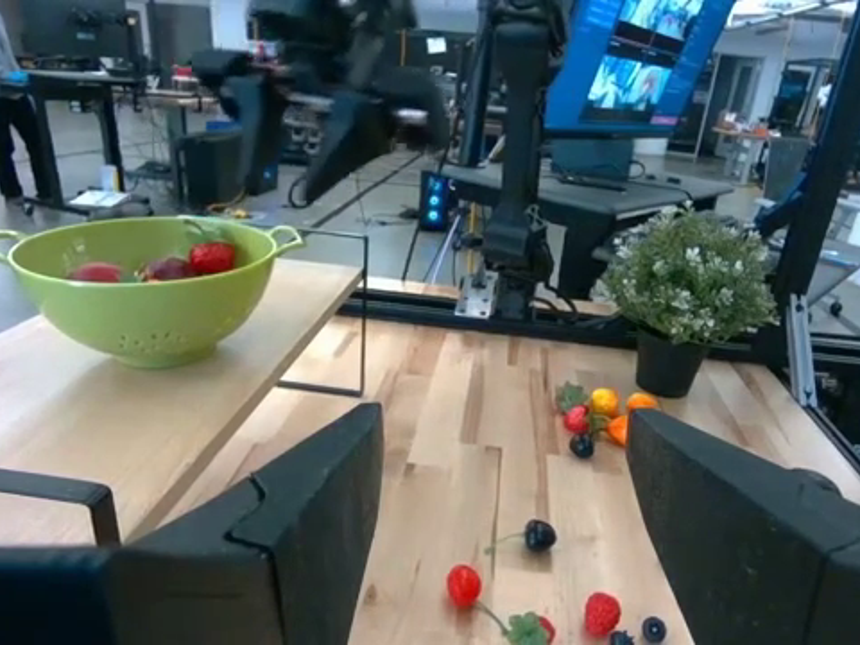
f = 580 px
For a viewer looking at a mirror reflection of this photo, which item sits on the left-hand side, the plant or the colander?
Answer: the plant
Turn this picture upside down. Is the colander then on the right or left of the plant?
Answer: right
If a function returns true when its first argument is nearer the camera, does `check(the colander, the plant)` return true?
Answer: yes
